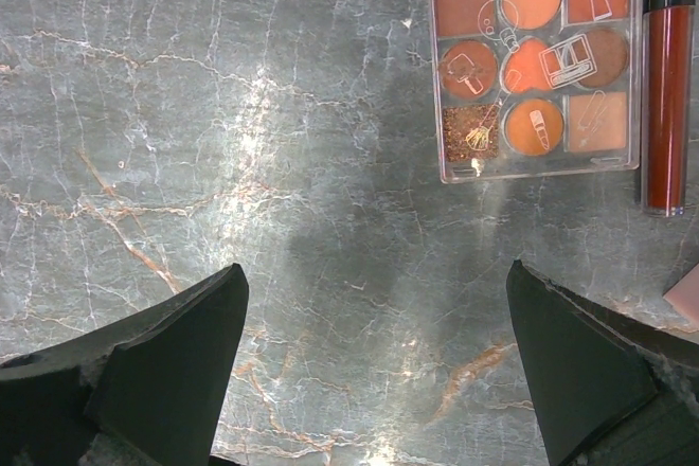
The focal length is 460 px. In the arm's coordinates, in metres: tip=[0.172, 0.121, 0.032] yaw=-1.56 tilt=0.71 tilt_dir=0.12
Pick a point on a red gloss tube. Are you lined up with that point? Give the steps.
Red gloss tube: at (675, 37)
Spot straight below the gripper: (383, 255)
Offset right in the picture ≈ 0.092 m
Offset up in the picture ≈ 0.074 m
Picture right, in the arm's axes = (cos(yaw), sin(yaw)) = (cos(-1.56), sin(-1.56)) = (0.011, -1.000)
Picture up, in the arm's axes = (-sin(yaw), cos(yaw)) = (1.000, 0.011)
Move = offset right × picture right + offset up × picture up = 0.092 × (0.011, -1.000) + 0.074 × (1.000, 0.011) = (0.075, -0.091) m
New position = tip + move = (0.172, 0.121) + (0.075, -0.091) = (0.247, 0.030) m
Length of the move = √(0.075² + (-0.091)²) = 0.118 m
Lined up (within 0.02 m)? 0.118 ≥ 0.02, so no
